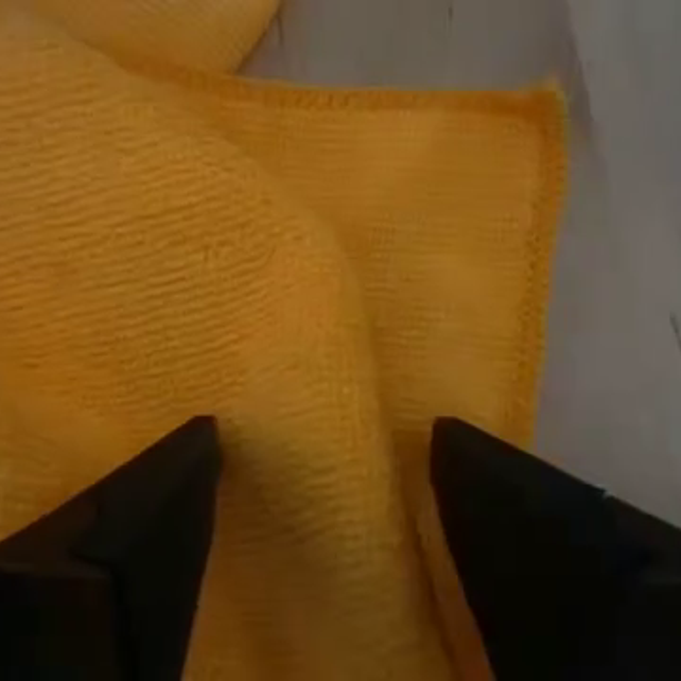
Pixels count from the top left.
For the large orange towel at column 42, row 243, what's the left/right correction for the gripper?

Should be 5.5 cm left.

How much does the wrist need to advance for the fingertips to be even with the large orange towel at column 42, row 243?

Around 1.8 cm forward.

Up or down, going by the wrist camera, to point the end effector at the large orange towel at column 42, row 243?

In the picture, up.

